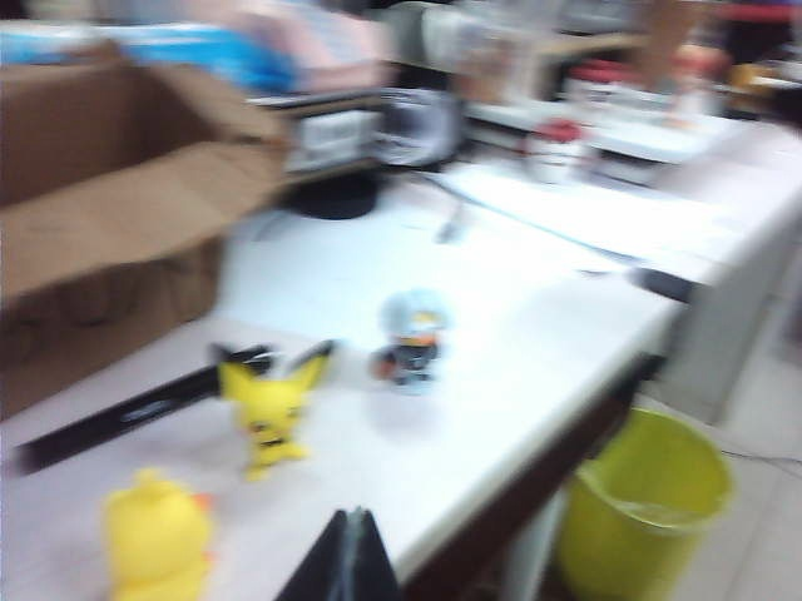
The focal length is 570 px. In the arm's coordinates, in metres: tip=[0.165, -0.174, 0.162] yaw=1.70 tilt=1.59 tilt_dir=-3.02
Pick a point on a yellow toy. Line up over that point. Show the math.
Yellow toy: pixel (157, 522)
Going straight down, the gripper lands: below the picture
Error right in the picture ≈ -0.083 m
Error up in the picture ≈ 0.083 m
Picture right, in the arm's axes = (cos(yaw), sin(yaw)) = (cos(1.70), sin(1.70)) = (-0.129, 0.992)
Picture up, in the arm's axes = (-sin(yaw), cos(yaw)) = (-0.992, -0.129)
Move = error right * picture right + error up * picture up = -0.083 * (-0.129, 0.992) + 0.083 * (-0.992, -0.129) = (-0.072, -0.093) m
Goal = tip + move = (0.165, -0.174) + (-0.072, -0.093) = (0.093, -0.267) m
Distance to move = sqrt((-0.072)^2 + (-0.093)^2) = 0.118 m
Lined up to begin with (within 0.02 m)? 0.118 >= 0.02, so no
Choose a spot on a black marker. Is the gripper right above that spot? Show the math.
Black marker: pixel (184, 391)
Going straight down, the gripper lands: below the picture
Error right in the picture ≈ -0.117 m
Error up in the picture ≈ 0.199 m
Picture right, in the arm's axes = (cos(yaw), sin(yaw)) = (cos(1.70), sin(1.70)) = (-0.129, 0.992)
Picture up, in the arm's axes = (-sin(yaw), cos(yaw)) = (-0.992, -0.129)
Move = error right * picture right + error up * picture up = -0.117 * (-0.129, 0.992) + 0.199 * (-0.992, -0.129) = (-0.182, -0.142) m
Goal = tip + move = (0.165, -0.174) + (-0.182, -0.142) = (-0.017, -0.316) m
Distance to move = sqrt((-0.182)^2 + (-0.142)^2) = 0.231 m
Lined up (within 0.02 m)? 0.231 >= 0.02, so no
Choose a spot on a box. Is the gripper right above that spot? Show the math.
Box: pixel (123, 125)
Going straight down, the gripper lands: below the picture
Error right in the picture ≈ -0.186 m
Error up in the picture ≈ 0.327 m
Picture right, in the arm's axes = (cos(yaw), sin(yaw)) = (cos(1.70), sin(1.70)) = (-0.129, 0.992)
Picture up, in the arm's axes = (-sin(yaw), cos(yaw)) = (-0.992, -0.129)
Move = error right * picture right + error up * picture up = -0.186 * (-0.129, 0.992) + 0.327 * (-0.992, -0.129) = (-0.300, -0.227) m
Goal = tip + move = (0.165, -0.174) + (-0.300, -0.227) = (-0.135, -0.401) m
Distance to move = sqrt((-0.300)^2 + (-0.227)^2) = 0.376 m
Lined up (within 0.02 m)? 0.376 >= 0.02, so no
